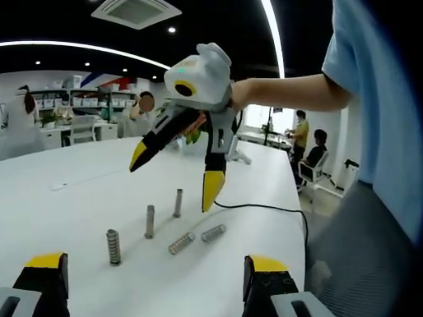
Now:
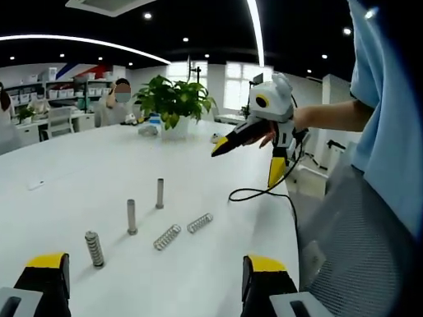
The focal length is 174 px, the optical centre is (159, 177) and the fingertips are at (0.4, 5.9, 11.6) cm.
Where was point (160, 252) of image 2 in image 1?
[173, 256]
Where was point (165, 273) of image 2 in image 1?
[177, 275]
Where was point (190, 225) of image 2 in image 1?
[204, 234]
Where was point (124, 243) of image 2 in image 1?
[141, 245]
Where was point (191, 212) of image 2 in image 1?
[206, 222]
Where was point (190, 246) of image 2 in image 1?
[203, 254]
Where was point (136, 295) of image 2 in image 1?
[148, 293]
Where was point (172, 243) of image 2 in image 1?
[186, 249]
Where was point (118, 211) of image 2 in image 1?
[138, 215]
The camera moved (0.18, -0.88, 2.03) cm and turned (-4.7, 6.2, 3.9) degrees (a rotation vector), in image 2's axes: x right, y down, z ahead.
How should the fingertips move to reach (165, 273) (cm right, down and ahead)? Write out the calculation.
In image 1: (177, 275)
Lens distortion: significant, but it mostly cancels in the depth
Without the rotation = (177, 275) rotated by (4.7, -6.2, -3.9) degrees = (164, 256)
Parallax in y = 256 - 273 = -17 px
Pixels from centre = 256 - 177 = 79 px
Depth = (focal length * move down - pixels from centre * move ahead) / parallax = (174 * (-0.88) - 79 * 2.03) / (-17) = (-153.12 - 160.37) / (-17) = -313.49 / (-17) = 18.4 cm
Right of the camera ~ 0.8 cm
Down from the camera ~ 11.4 cm
From the fingertips = (right, down, depth) - fingertips = (0.8, 11.4, 18.4) - (0.4, 5.9, 11.6) = (0.4, 5.5, 6.8) cm
If I closed now, would that point be between the fingertips? no
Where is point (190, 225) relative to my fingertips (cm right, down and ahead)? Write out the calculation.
In image 1: (204, 234)
Lens distortion: too large to triangulate
Depth by eye ~ 26.6 cm
Right of the camera ~ 5.0 cm
Down from the camera ~ 7.7 cm
From the fingertips = (right, down, depth) - fingertips = (5.0, 7.7, 26.6) - (0.4, 5.9, 11.6) = (4.6, 1.8, 15.0) cm
If I closed now, would that point be between the fingertips? no
